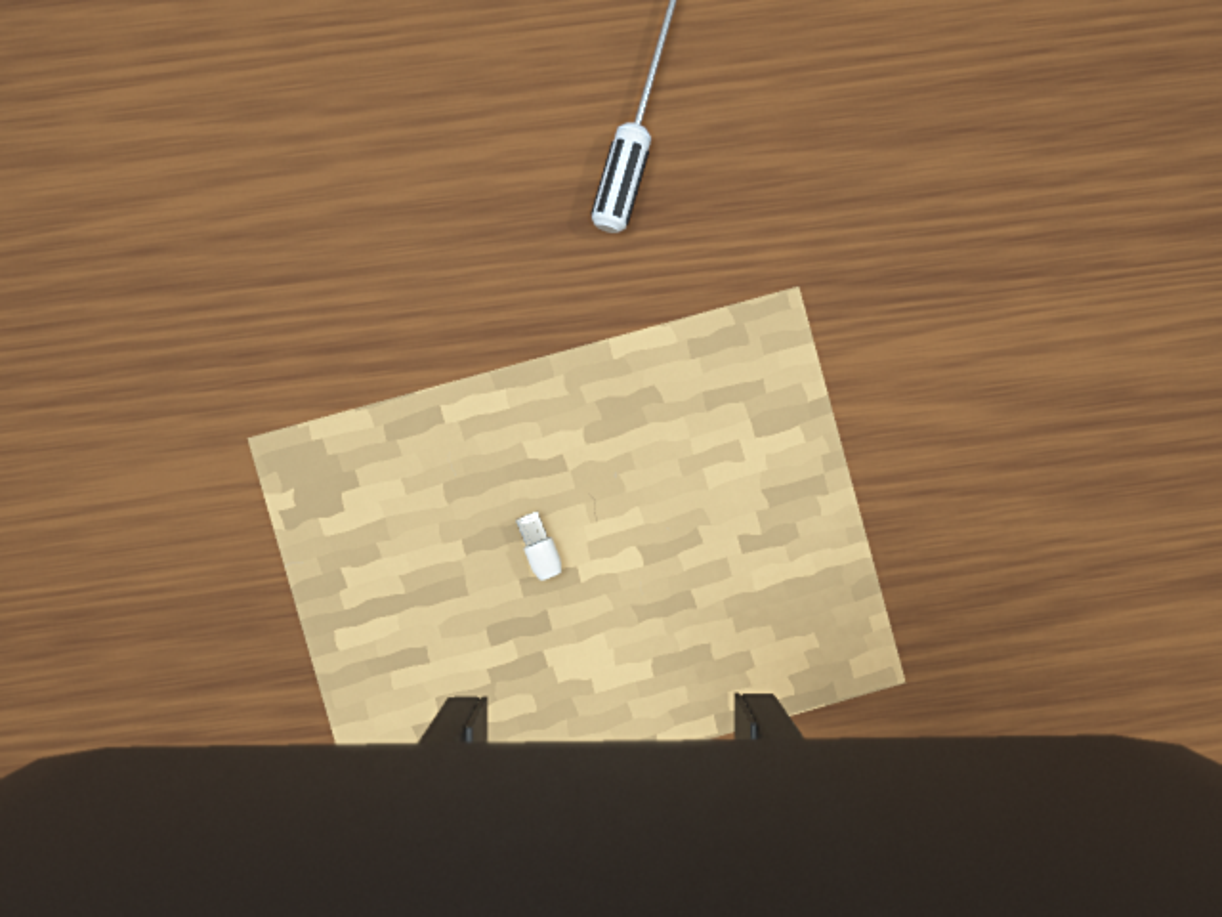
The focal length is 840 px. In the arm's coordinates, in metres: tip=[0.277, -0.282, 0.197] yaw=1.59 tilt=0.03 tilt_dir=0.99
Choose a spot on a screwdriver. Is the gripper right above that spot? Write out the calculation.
Screwdriver: pixel (627, 155)
Spot straight below the gripper: (596, 547)
Error right in the picture ≈ 0.018 m
Error up in the picture ≈ 0.198 m
Picture right, in the arm's axes = (cos(yaw), sin(yaw)) = (cos(1.59), sin(1.59)) = (-0.019, 1.000)
Picture up, in the arm's axes = (-sin(yaw), cos(yaw)) = (-1.000, -0.019)
Move = error right * picture right + error up * picture up = 0.018 * (-0.019, 1.000) + 0.198 * (-1.000, -0.019) = (-0.198, 0.014) m
Target = tip + move = (0.277, -0.282) + (-0.198, 0.014) = (0.079, -0.268) m
Length of the move = sqrt((-0.198)^2 + 0.014^2) = 0.198 m
Lined up (within 0.02 m)? 0.198 >= 0.02, so no
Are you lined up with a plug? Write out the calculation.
Plug: pixel (539, 547)
Spot straight below the gripper: (596, 547)
Error right in the picture ≈ -0.030 m
Error up in the picture ≈ 0.003 m
Picture right, in the arm's axes = (cos(yaw), sin(yaw)) = (cos(1.59), sin(1.59)) = (-0.019, 1.000)
Picture up, in the arm's axes = (-sin(yaw), cos(yaw)) = (-1.000, -0.019)
Move = error right * picture right + error up * picture up = -0.030 * (-0.019, 1.000) + 0.003 * (-1.000, -0.019) = (-0.002, -0.030) m
Target = tip + move = (0.277, -0.282) + (-0.002, -0.030) = (0.275, -0.312) m
Length of the move = sqrt((-0.002)^2 + (-0.030)^2) = 0.030 m
Lined up (within 0.02 m)? 0.030 >= 0.02, so no
